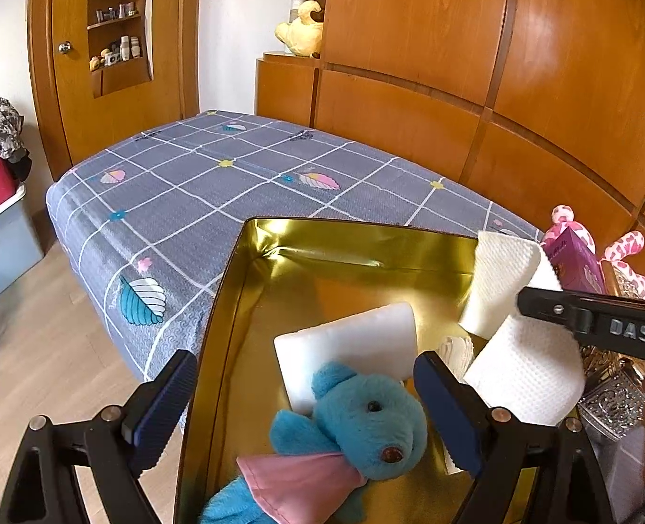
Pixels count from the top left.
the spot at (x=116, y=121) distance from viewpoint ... 120.9 centimetres
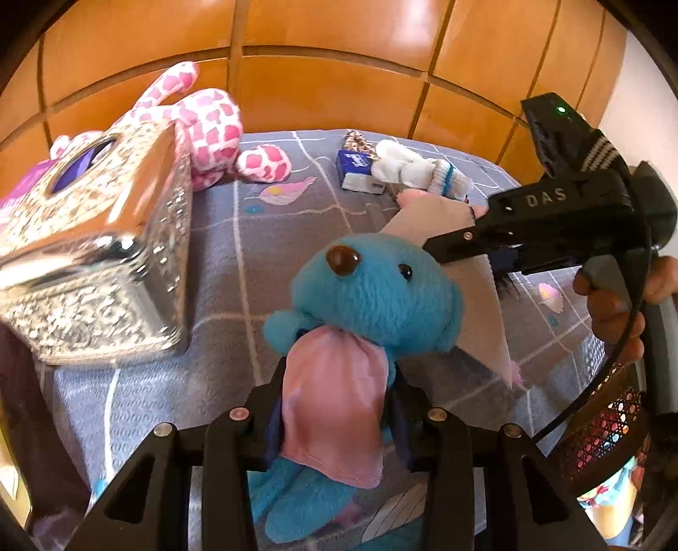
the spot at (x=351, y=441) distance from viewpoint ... 8.1 centimetres
